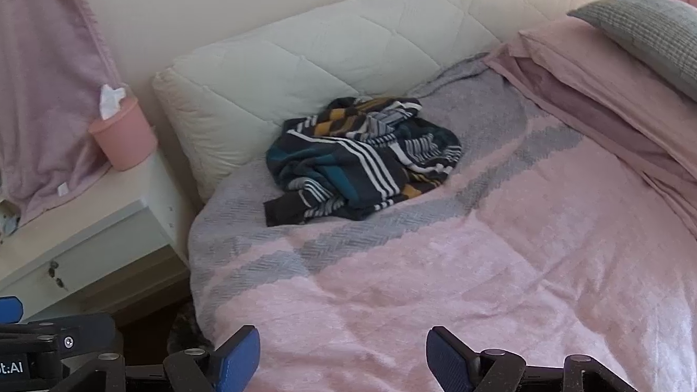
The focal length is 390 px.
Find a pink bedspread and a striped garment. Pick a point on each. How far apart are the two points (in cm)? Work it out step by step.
Pink bedspread: pixel (554, 254), depth ≈ 51.2 cm
Striped garment: pixel (351, 160), depth ≈ 69.6 cm
Gap in the image plane ≈ 33.7 cm
Depth gap = 69.6 - 51.2 = 18.4 cm
Total distance = √(gap in the image plane² + depth gap²) = √(33.7² + 18.4²) = 38.4 cm
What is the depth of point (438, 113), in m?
0.777
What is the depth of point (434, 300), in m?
0.502
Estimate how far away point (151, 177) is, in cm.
74.2
